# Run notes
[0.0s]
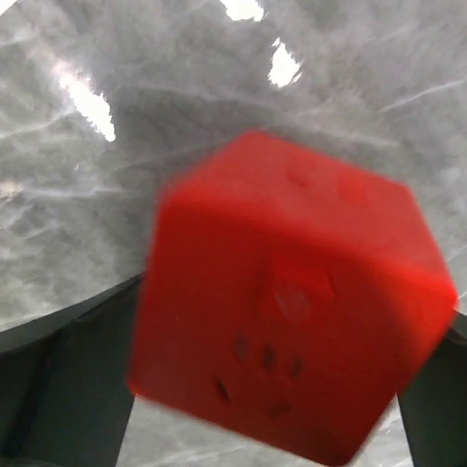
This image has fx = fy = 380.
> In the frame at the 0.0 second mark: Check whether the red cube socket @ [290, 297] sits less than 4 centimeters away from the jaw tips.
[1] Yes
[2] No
2
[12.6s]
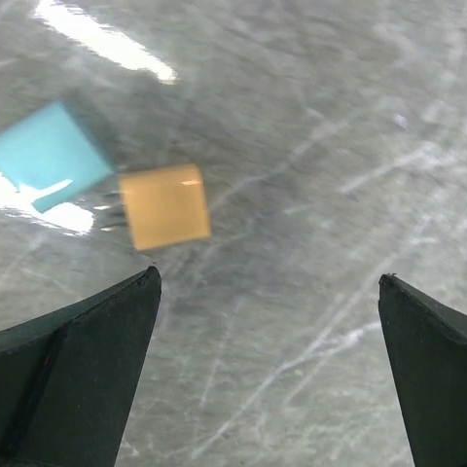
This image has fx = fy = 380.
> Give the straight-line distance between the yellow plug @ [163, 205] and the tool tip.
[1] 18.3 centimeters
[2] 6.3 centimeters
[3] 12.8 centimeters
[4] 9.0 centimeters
4
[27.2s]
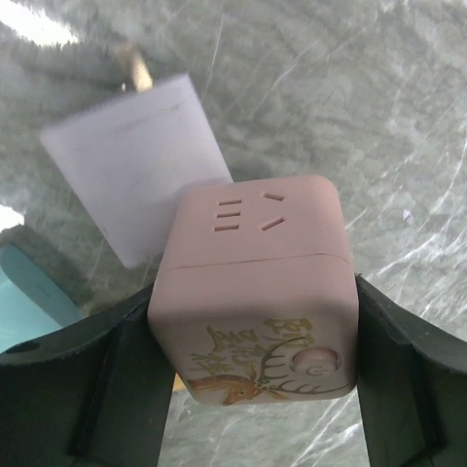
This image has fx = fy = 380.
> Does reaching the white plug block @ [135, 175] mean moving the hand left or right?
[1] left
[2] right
1
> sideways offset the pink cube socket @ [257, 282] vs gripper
left by 0.1 centimeters
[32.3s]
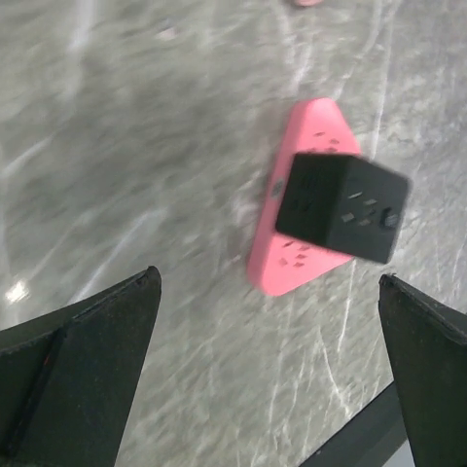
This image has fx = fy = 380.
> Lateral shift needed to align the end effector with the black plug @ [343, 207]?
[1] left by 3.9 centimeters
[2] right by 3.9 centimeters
2
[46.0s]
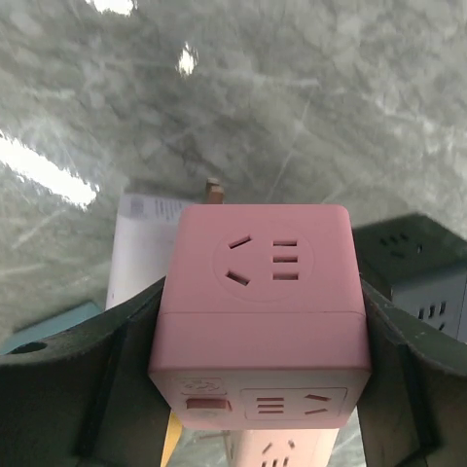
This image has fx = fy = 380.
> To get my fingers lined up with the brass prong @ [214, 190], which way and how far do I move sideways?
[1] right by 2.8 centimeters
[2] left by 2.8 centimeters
2
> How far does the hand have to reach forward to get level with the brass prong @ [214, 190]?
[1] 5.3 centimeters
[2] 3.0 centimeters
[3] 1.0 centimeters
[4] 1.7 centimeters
1
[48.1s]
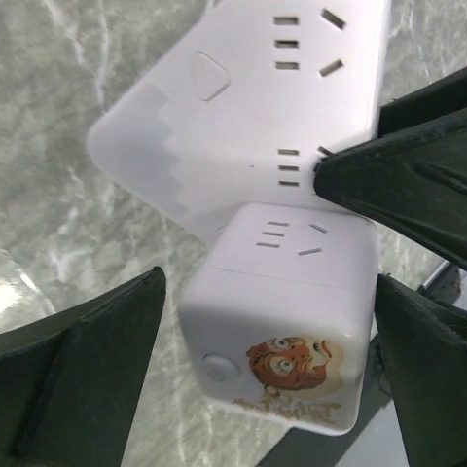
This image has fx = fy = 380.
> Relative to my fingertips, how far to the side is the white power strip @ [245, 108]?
left by 0.7 centimeters
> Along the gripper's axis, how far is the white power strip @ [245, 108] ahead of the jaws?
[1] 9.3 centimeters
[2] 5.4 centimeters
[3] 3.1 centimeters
3
